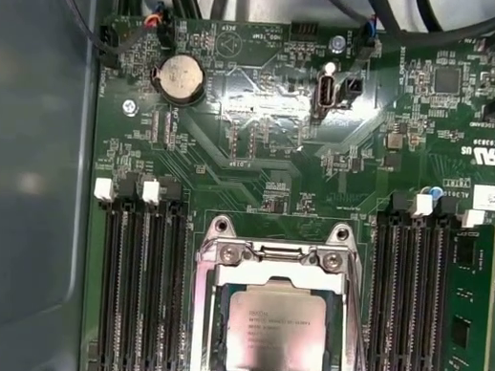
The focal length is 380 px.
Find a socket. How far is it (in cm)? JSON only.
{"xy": [275, 254], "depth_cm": 17.1}
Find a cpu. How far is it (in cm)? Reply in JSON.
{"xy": [275, 331], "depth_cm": 16.9}
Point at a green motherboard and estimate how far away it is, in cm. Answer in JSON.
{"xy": [255, 121], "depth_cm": 17.7}
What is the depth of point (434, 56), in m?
0.175
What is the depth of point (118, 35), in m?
0.177
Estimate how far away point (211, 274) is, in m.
0.174
